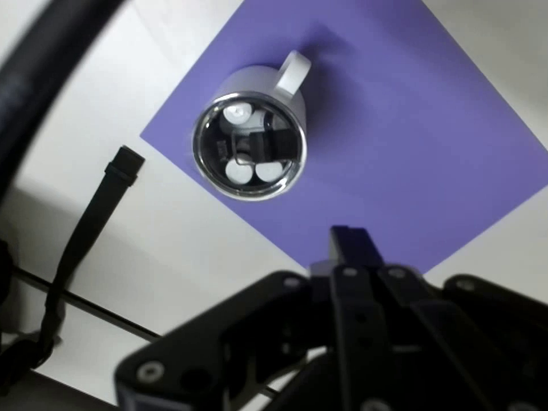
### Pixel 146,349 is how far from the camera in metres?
0.092 m

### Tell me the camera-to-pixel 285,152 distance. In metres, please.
0.314 m

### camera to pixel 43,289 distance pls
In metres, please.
0.522 m

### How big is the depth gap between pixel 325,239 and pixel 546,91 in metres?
0.089 m

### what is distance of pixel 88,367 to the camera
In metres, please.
0.592 m

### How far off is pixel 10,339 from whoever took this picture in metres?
0.565 m

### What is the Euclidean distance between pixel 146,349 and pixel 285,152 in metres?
0.236 m

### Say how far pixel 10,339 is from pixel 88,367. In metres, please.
0.108 m

